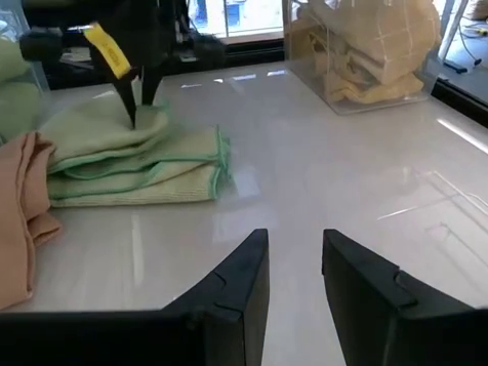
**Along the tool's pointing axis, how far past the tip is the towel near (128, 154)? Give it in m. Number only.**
0.214

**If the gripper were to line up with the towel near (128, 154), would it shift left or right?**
left

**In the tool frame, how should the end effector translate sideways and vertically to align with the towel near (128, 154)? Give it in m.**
0.145 to the left; 0.029 down

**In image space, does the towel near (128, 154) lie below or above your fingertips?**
above

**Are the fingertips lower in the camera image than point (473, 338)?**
no

